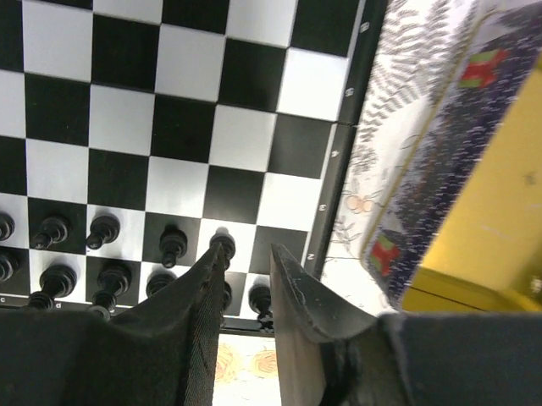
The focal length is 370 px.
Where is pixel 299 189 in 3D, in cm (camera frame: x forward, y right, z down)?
(20.8, 1.6, -0.7)

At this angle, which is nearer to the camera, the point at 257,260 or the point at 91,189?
the point at 91,189

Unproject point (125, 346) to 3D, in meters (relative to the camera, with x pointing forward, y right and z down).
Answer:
(0.042, -0.017, 0.017)

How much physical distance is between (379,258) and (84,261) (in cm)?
17.3

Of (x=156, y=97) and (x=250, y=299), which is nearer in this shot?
(x=156, y=97)

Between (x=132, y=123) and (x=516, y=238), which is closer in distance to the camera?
(x=132, y=123)

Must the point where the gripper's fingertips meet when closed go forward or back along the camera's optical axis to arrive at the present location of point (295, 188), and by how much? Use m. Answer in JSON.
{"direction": "forward", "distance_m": 0.059}

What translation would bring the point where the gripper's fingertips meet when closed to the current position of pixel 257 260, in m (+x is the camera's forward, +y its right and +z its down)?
(0.070, 0.001, 0.015)

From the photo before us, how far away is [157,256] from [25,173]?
82 millimetres

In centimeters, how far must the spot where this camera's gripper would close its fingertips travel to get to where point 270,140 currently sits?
7.3

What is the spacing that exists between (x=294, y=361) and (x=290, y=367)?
0.01 m

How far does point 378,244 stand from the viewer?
0.23 m

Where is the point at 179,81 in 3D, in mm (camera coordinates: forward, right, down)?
(182, -46, -61)

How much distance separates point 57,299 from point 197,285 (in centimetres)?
16.1

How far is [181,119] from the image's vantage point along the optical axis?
187mm

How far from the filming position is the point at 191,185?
0.653ft

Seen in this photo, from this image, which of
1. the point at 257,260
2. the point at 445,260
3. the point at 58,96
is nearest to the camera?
the point at 58,96

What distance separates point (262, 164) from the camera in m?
0.20

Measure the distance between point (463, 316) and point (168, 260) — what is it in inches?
7.20

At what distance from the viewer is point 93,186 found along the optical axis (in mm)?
192

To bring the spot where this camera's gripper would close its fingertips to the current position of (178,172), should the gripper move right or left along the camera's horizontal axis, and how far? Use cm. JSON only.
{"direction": "left", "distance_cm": 4.1}

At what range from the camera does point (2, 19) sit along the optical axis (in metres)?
0.16

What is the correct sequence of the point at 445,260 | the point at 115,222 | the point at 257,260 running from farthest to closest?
the point at 445,260 → the point at 257,260 → the point at 115,222

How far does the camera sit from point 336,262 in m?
0.25

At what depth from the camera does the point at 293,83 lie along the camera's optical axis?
19.0 centimetres

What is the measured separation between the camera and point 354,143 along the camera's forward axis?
0.21 meters
